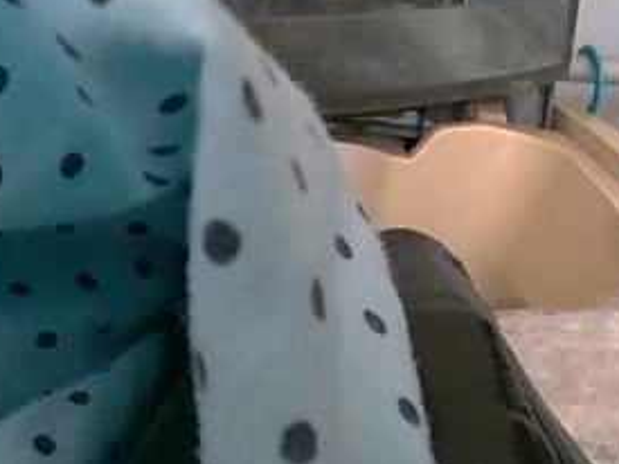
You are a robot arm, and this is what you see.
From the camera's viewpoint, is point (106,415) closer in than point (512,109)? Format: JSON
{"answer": true}
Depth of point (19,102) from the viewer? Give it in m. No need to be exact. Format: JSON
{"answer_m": 0.06}
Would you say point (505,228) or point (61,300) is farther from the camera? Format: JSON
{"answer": "point (505,228)"}
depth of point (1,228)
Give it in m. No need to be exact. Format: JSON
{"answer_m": 0.07}
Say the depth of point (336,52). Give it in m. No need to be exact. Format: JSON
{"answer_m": 0.46}
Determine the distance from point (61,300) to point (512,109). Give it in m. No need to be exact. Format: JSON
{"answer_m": 0.42}
